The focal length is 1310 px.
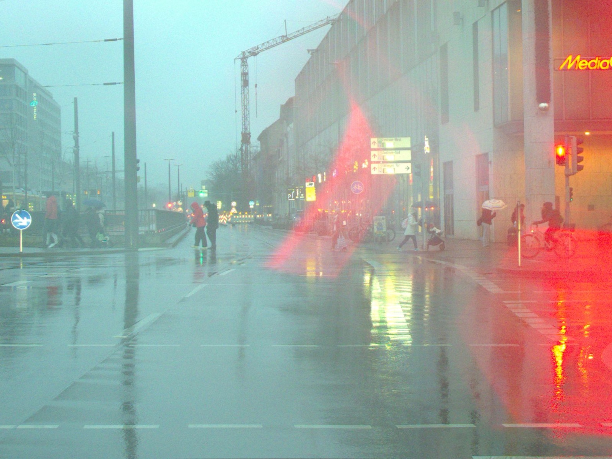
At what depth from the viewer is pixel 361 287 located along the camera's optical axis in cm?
5762

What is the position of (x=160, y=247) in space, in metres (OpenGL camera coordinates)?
(-5.18, -0.63, -46.57)

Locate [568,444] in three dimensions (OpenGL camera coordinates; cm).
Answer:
(166, -135, -833)

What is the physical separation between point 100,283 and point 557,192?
16377 mm

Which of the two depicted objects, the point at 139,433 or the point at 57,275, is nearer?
the point at 139,433

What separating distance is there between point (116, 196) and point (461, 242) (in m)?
21.2

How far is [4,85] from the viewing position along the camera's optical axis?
39.5 m

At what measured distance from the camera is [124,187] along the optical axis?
40462mm

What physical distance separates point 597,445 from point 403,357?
49370 millimetres

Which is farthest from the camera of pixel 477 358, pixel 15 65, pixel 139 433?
pixel 477 358

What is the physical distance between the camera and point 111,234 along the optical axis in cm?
4808

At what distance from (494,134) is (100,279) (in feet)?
75.4

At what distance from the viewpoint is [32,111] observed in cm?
3975

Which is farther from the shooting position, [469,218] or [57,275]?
[469,218]

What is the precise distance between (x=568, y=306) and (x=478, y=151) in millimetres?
12985

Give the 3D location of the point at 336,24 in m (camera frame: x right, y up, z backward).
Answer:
(1.34, 8.86, -57.04)

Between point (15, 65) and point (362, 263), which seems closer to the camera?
point (15, 65)

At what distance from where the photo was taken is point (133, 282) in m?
40.3

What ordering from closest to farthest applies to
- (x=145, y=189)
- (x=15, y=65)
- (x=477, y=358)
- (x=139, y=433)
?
(x=139, y=433)
(x=15, y=65)
(x=145, y=189)
(x=477, y=358)

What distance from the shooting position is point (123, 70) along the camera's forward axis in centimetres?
4016

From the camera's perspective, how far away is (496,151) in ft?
175

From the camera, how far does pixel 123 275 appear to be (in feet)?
132

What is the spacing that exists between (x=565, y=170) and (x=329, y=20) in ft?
50.6
